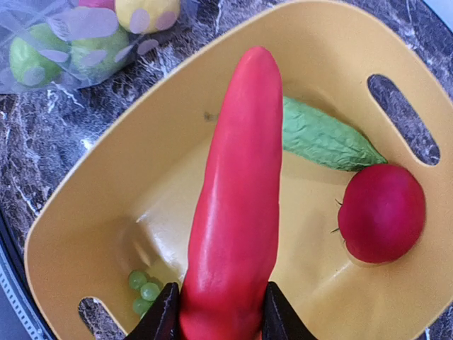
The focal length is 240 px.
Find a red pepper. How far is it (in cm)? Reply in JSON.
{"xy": [233, 244], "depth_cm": 7.2}
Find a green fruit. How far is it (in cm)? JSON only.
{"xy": [315, 136], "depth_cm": 17.0}
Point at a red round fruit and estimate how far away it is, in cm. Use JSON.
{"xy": [383, 210], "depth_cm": 14.8}
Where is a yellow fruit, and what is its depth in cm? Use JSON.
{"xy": [139, 15], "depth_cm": 19.7}
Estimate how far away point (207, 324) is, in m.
0.069
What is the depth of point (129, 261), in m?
0.240
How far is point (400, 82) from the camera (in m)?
0.120
